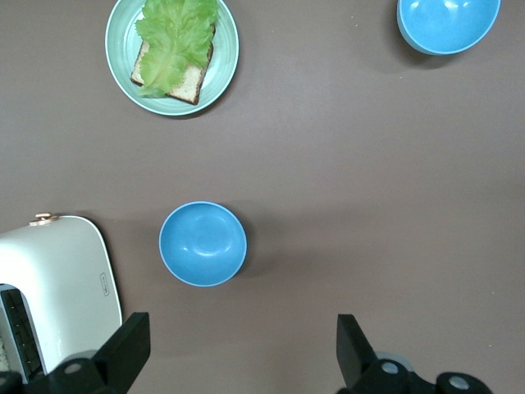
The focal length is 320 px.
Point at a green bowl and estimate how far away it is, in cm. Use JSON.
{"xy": [123, 40], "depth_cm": 48.5}
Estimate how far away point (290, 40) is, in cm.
48.6
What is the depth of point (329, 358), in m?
0.567
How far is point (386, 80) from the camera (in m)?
0.492
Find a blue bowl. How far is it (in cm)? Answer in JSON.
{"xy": [436, 26], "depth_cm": 46.9}
